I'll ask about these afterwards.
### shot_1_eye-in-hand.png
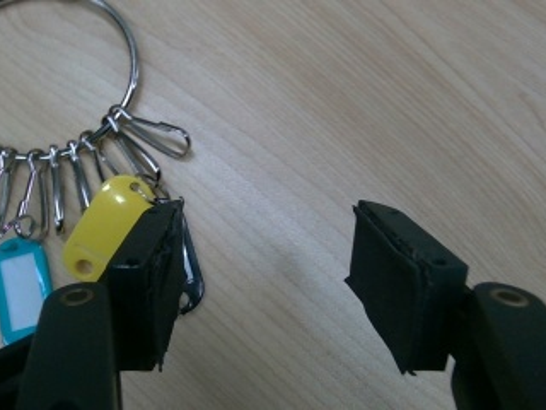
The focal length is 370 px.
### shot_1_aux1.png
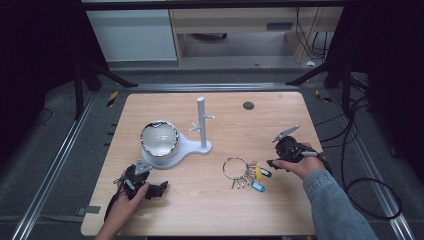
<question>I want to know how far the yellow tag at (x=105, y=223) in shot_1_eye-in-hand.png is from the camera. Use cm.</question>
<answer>13.4 centimetres</answer>
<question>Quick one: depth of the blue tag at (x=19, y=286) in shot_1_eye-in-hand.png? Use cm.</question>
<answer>13.5 centimetres</answer>
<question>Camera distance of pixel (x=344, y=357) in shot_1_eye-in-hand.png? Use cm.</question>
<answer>15.3 centimetres</answer>
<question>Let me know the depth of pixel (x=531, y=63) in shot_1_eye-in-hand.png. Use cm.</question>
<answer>18.6 centimetres</answer>
